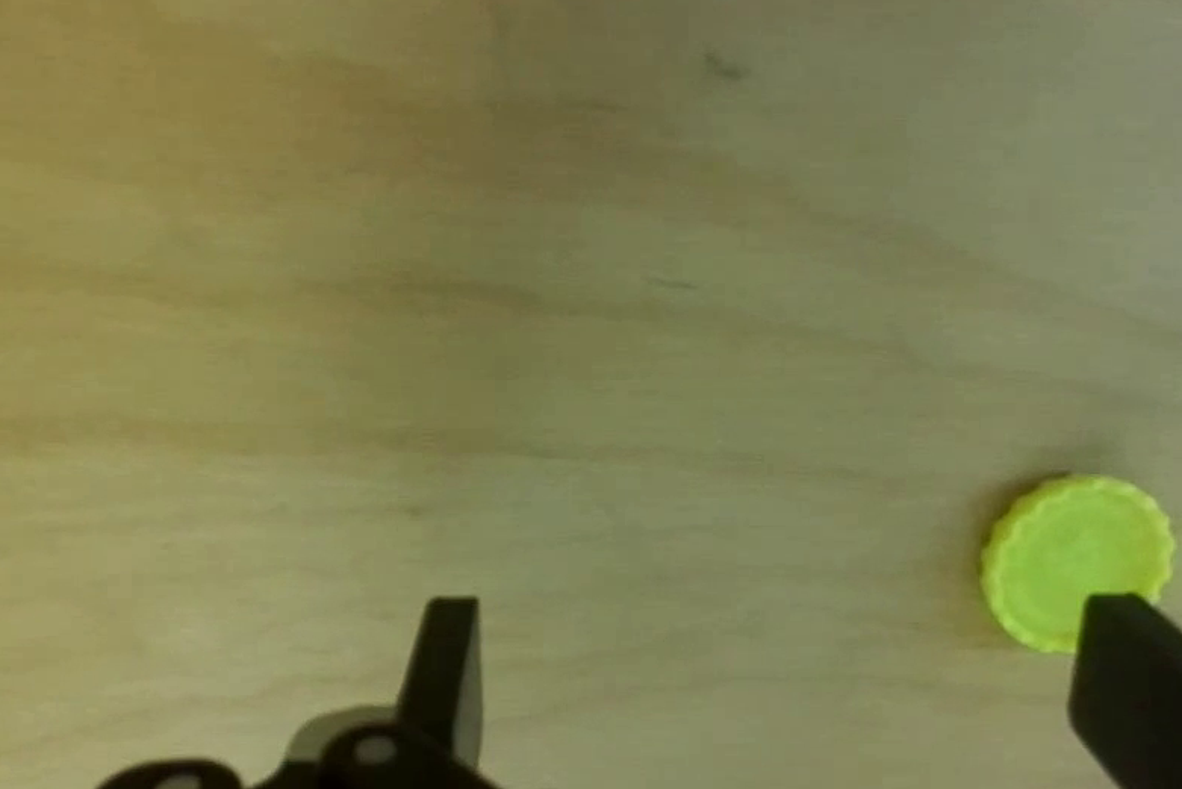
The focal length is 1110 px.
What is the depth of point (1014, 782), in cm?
20.5
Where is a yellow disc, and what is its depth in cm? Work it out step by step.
Position in the image: (1082, 539)
Endpoints: (989, 607), (1159, 507)
Size in pixels = sqrt((1159 - 989)^2 + (607 - 507)^2) = 197 px
Physical size: about 3.1 cm
Distance = focal length * physical size / size in pixels = 1110 * 3.1 / 197 = 17.5 cm
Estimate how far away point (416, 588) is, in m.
0.18
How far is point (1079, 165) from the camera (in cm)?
16.4
